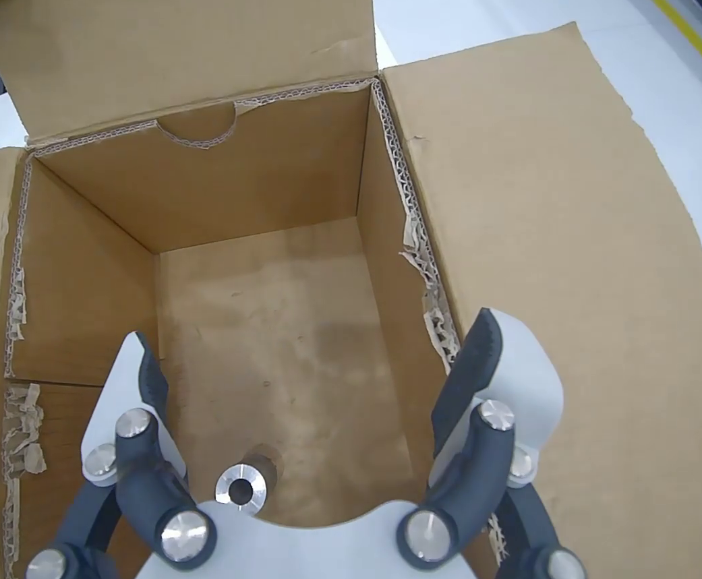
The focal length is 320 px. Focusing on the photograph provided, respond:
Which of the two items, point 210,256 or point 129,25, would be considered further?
point 210,256

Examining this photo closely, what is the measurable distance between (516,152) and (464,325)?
0.101 metres

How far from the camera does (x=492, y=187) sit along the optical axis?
0.179 metres

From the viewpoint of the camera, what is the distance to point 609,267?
0.533 ft

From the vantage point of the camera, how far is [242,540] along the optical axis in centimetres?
5.6

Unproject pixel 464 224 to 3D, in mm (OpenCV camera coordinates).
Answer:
(59, -32, 175)

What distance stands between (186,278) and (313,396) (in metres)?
0.173

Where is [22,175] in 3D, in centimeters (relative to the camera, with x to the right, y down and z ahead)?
(-20.2, -7.1, 17.7)

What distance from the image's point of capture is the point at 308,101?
202 mm

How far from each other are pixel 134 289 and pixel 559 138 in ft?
1.079

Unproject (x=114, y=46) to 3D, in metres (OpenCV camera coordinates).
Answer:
(-0.133, -0.138, 0.168)

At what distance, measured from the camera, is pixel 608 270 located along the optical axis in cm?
16.2

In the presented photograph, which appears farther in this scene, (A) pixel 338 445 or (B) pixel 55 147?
(A) pixel 338 445

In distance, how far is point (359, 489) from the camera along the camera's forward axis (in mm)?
267

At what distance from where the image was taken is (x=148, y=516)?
58 mm

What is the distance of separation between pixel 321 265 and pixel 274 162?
0.113 metres

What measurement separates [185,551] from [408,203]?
0.567ft

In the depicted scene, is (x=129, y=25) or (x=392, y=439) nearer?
(x=129, y=25)

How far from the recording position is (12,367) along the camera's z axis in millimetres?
147

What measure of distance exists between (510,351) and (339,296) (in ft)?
0.773

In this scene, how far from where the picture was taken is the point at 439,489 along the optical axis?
0.070 metres
